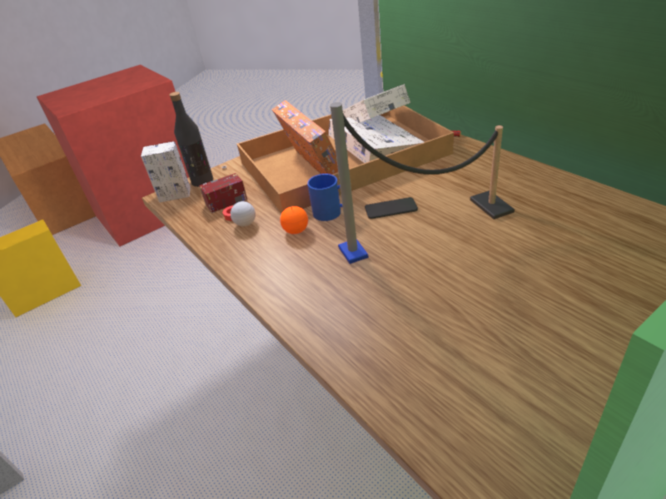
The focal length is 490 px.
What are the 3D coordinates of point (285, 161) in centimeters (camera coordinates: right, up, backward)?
(-16.4, 30.1, -169.2)

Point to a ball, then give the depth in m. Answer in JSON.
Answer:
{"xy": [243, 214], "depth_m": 1.367}

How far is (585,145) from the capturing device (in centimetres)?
147.8

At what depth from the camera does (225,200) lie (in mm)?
1492

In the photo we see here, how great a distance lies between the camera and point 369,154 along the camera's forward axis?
4.918 feet

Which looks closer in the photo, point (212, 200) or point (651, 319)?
point (651, 319)

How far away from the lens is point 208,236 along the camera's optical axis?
139.6 cm

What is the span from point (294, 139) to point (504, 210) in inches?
27.59

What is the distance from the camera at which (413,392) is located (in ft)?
3.009

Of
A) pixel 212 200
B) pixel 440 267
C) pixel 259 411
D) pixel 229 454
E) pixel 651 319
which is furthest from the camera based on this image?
pixel 259 411

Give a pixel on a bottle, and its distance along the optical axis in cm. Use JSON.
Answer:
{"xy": [191, 145], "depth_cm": 153.9}

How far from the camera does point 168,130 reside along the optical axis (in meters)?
2.702

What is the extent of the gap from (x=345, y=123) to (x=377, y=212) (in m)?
0.385

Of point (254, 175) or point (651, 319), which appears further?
point (254, 175)

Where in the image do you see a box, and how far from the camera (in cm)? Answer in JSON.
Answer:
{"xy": [166, 171], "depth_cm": 151.9}

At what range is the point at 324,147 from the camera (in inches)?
56.15

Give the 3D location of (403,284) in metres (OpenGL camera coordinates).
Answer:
(0.164, -0.082, -1.147)

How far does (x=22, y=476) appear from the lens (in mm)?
1737

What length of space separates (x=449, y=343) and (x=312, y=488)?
0.893m

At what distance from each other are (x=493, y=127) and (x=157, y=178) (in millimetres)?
1135
